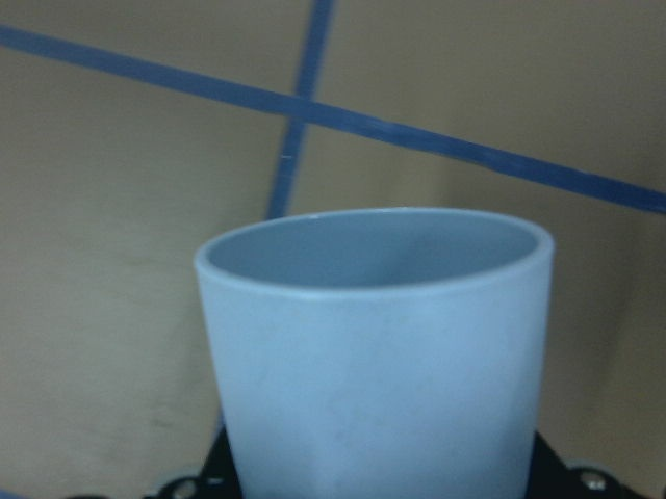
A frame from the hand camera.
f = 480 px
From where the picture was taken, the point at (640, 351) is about 22 cm away.
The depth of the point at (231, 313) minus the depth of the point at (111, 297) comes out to -13 cm.
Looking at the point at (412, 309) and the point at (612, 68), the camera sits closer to the point at (412, 309).
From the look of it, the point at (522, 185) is 22 cm from the camera.
